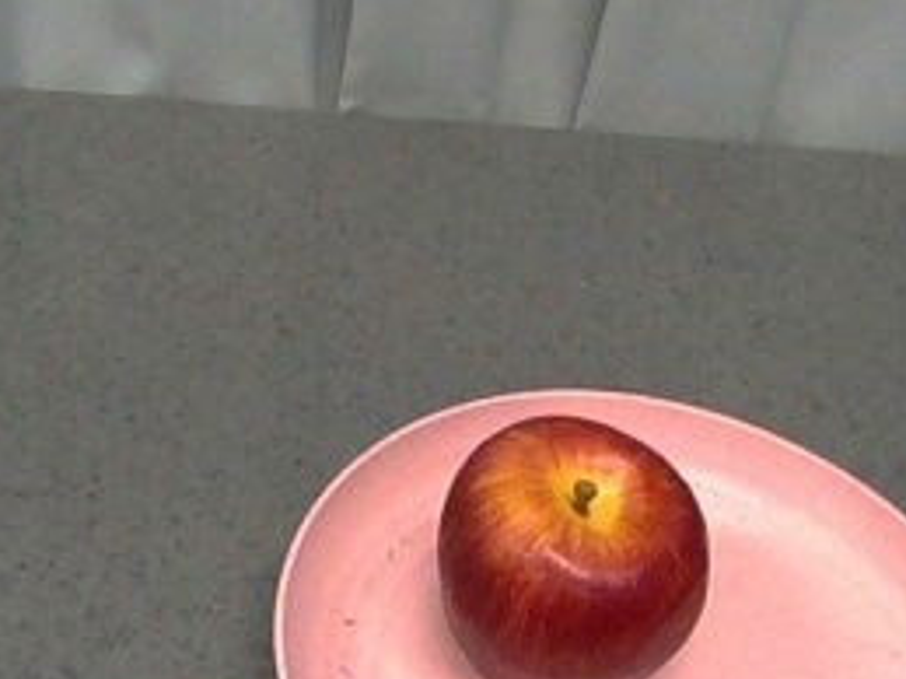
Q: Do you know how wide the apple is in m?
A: Roughly 0.080 meters.
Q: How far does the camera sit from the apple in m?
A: Roughly 0.388 meters.
